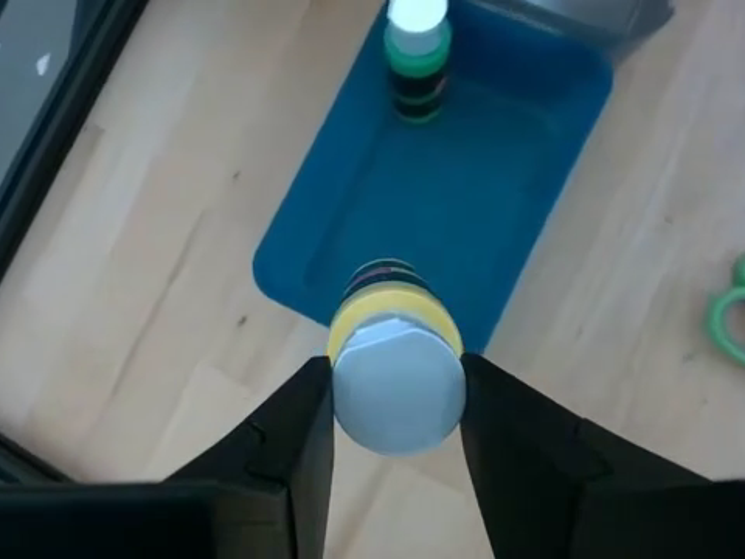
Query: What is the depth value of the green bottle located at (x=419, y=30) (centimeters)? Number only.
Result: 22.8
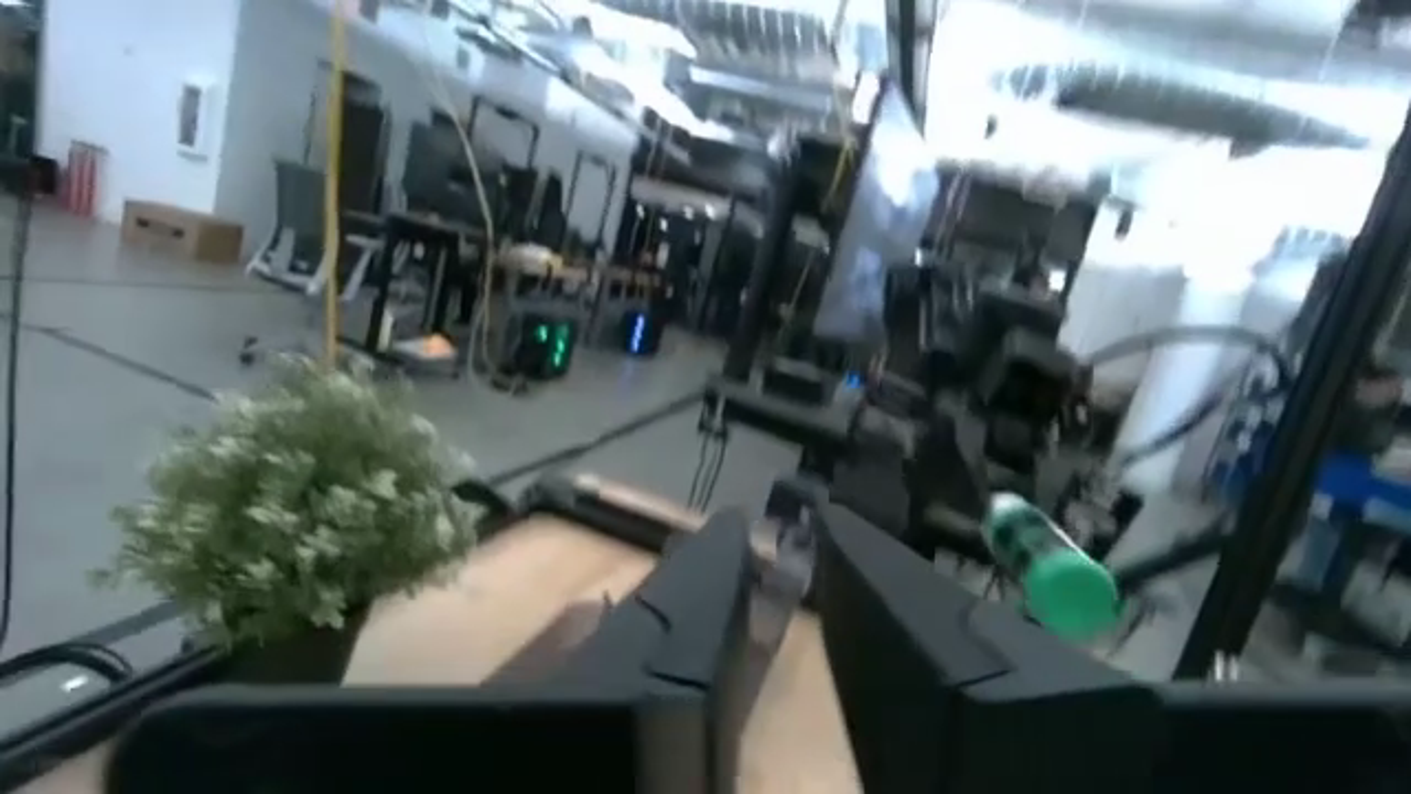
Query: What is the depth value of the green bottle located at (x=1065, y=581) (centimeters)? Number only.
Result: 28.8
